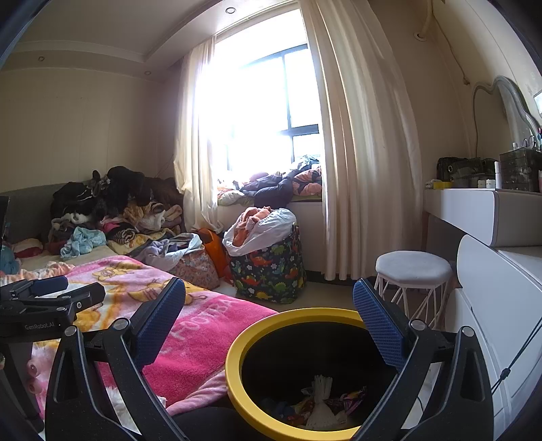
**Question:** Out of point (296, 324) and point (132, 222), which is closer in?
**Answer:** point (296, 324)

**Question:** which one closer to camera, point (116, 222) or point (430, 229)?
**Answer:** point (430, 229)

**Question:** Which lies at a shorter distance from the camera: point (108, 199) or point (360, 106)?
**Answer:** point (360, 106)

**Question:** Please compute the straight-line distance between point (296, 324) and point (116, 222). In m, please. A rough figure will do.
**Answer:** 1.8m

